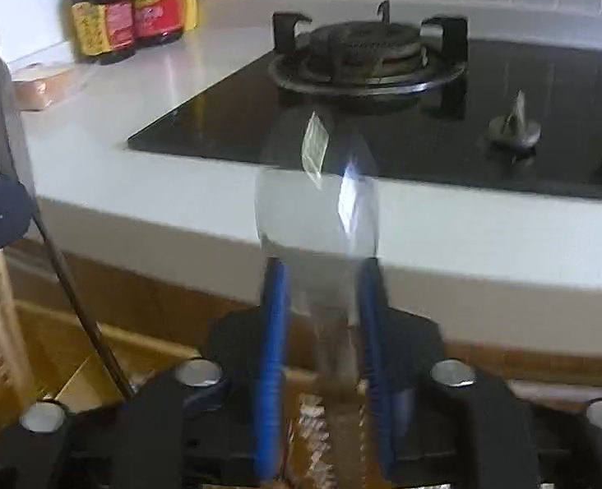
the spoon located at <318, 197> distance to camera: 12.5 centimeters
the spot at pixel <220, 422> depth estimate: 7.7 centimeters
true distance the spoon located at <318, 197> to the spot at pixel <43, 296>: 43.4 centimeters
